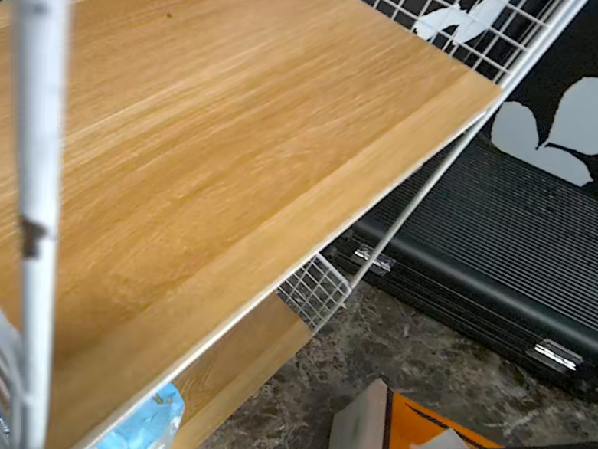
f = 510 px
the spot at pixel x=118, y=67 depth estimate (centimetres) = 22.4
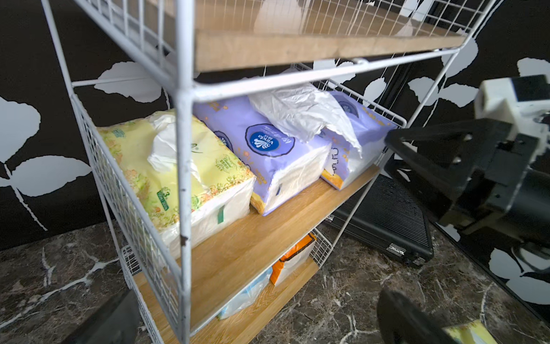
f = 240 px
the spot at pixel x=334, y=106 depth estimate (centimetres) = 24.1
